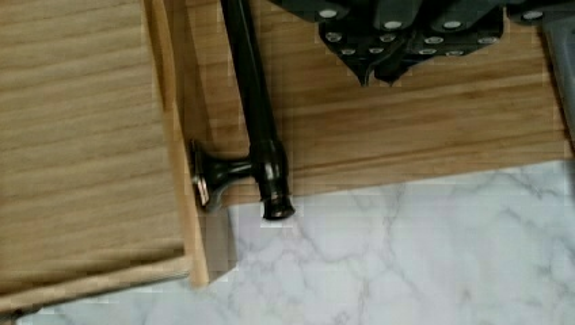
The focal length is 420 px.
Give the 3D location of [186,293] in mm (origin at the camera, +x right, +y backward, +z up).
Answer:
(-95, -372, -120)

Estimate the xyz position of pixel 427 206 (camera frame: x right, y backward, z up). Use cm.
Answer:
(11.7, -36.5, -4.2)

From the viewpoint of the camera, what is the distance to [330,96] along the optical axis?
37.2cm

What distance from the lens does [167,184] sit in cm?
36.5

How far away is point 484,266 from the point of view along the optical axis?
0.357 meters

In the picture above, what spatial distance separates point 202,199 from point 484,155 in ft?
0.781

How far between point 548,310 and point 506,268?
0.048 m

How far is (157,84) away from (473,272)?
0.969 feet

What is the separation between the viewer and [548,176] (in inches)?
14.19

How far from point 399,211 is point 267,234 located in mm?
118

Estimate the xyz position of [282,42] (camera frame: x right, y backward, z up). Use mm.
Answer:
(-10, -381, 105)

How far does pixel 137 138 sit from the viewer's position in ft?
1.221

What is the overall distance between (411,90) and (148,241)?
0.860 ft

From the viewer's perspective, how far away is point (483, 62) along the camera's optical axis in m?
0.365

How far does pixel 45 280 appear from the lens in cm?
35.9

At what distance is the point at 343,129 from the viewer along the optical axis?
1.207ft

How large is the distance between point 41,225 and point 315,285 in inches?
9.65

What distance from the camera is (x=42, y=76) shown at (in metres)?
0.384
